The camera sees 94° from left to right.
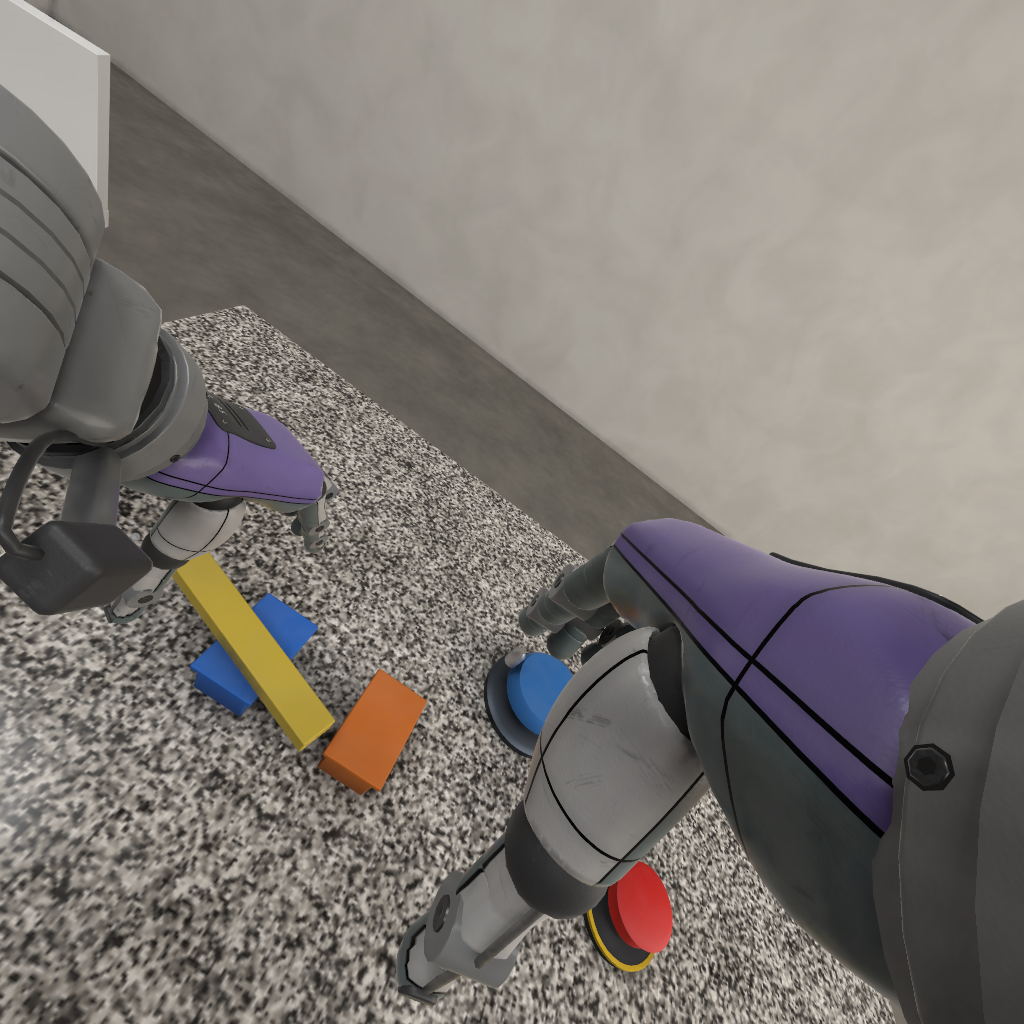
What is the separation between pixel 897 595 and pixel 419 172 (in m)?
3.582

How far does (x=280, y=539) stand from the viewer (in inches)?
26.83

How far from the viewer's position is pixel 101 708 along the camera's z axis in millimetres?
463

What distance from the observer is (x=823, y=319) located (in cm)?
268.5

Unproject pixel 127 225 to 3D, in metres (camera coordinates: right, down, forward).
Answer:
(-1.750, -1.304, 2.157)

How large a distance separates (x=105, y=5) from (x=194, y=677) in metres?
4.652

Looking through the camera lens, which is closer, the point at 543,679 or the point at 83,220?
the point at 83,220

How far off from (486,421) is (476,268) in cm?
112.1

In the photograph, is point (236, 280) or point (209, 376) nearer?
point (209, 376)

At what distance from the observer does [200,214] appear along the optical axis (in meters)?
2.531

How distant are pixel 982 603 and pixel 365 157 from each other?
502.7 cm

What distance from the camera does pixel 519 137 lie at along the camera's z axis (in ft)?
8.744

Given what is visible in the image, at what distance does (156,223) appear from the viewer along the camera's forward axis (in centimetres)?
228.0

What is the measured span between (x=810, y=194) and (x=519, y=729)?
3.019 metres

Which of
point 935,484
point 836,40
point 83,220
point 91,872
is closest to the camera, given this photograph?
point 83,220

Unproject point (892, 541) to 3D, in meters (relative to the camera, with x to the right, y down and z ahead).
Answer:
(2.581, 0.200, 3.216)

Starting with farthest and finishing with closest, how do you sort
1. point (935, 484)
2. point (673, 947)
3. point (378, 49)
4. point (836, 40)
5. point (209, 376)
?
point (935, 484) > point (378, 49) > point (836, 40) > point (209, 376) > point (673, 947)

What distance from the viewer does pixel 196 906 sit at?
41.4 centimetres

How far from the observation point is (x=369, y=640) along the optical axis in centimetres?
65.6

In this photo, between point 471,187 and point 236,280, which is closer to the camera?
point 236,280

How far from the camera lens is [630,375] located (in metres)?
3.161

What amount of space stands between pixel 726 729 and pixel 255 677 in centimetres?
52.4

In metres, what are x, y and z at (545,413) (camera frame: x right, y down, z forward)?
(0.229, -0.674, 3.246)
